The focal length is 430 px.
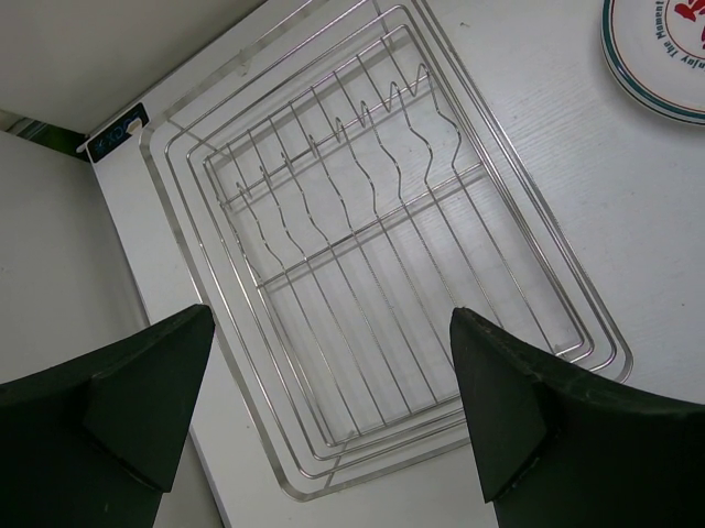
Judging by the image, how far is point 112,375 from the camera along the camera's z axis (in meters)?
0.09

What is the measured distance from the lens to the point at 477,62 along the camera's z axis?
0.45m

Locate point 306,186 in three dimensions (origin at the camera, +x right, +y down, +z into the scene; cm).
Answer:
(-4.3, -9.5, 50.2)

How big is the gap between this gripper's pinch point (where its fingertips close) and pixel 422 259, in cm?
32.2

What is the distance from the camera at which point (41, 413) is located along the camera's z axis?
0.07 metres

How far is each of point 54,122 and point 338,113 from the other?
0.40 m

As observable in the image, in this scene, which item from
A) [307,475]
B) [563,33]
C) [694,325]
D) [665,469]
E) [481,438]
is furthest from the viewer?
[307,475]

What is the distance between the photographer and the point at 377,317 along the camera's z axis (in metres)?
0.47

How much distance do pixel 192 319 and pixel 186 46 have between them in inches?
21.31

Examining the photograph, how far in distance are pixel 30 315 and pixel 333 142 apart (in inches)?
15.28

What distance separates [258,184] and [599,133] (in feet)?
1.20

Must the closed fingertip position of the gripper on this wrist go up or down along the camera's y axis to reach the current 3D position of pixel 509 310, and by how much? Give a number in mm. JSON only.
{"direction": "down", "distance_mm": 26}

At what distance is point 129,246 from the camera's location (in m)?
0.59

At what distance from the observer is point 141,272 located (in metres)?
0.58

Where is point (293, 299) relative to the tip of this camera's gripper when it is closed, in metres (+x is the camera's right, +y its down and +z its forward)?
(-0.054, 0.020, 0.355)

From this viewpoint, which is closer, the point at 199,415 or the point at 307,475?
the point at 307,475

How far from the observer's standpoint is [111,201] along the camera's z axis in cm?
60.5

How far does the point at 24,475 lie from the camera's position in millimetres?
65

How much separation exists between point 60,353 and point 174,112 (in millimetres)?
331

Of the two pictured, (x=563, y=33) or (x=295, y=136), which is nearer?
(x=563, y=33)

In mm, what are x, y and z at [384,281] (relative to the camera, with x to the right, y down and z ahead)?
(44, 14, 470)

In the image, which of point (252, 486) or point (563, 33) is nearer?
point (563, 33)

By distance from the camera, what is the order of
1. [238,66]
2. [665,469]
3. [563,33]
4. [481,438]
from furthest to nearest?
1. [238,66]
2. [563,33]
3. [481,438]
4. [665,469]

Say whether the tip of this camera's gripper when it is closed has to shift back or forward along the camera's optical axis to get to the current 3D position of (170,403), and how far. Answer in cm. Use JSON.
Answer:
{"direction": "back", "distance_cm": 3.4}

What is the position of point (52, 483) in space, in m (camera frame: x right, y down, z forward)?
(-0.049, 0.036, 0.072)

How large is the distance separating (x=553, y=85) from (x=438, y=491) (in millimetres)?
428

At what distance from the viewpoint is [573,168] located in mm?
415
